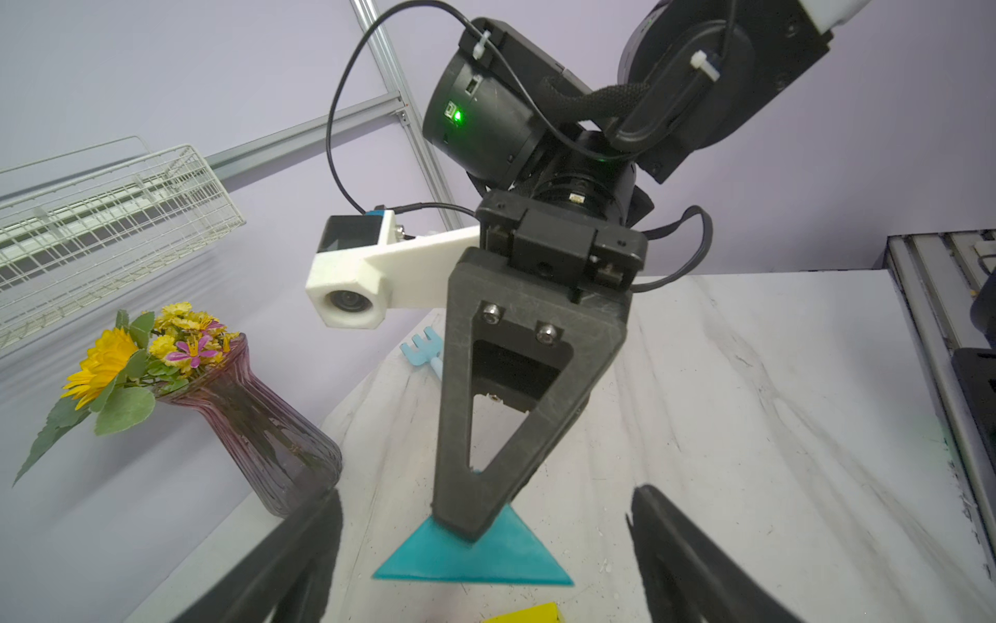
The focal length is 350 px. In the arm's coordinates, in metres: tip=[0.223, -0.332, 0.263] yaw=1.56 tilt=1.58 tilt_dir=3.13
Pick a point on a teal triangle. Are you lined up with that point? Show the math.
Teal triangle: at (485, 560)
Spot straight below the gripper: (512, 547)
Offset right in the picture ≈ -0.008 m
Offset up in the picture ≈ -0.002 m
Picture right, in the arm's axes = (cos(yaw), sin(yaw)) = (cos(1.56), sin(1.56)) = (0.011, 1.000)
Picture up, in the arm's axes = (-sin(yaw), cos(yaw)) = (-1.000, 0.011)
Move = offset right × picture right + offset up × picture up = -0.008 × (0.011, 1.000) + (-0.002) × (-1.000, 0.011) = (0.002, -0.008) m
New position = tip + move = (0.223, -0.332) + (0.002, -0.008) = (0.225, -0.340) m
Length of the move = √(0.002² + (-0.008)²) = 0.008 m
Lined up (within 0.02 m)? 0.008 < 0.02, so yes
